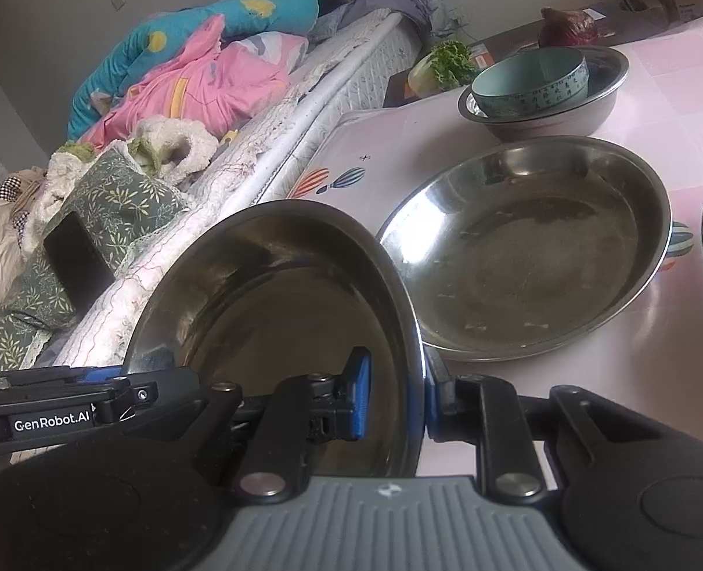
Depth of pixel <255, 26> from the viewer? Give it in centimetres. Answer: Looks like 104.9 centimetres.
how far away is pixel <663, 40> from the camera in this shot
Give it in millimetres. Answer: 365 millimetres, roughly.
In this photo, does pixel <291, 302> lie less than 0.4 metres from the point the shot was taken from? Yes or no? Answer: yes
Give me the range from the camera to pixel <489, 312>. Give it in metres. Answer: It's roughly 0.254 metres from the lens.
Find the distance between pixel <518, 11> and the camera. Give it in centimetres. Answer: Estimated at 149.9 centimetres.
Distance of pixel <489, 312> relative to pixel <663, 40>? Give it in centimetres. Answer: They're about 44.6 centimetres apart.
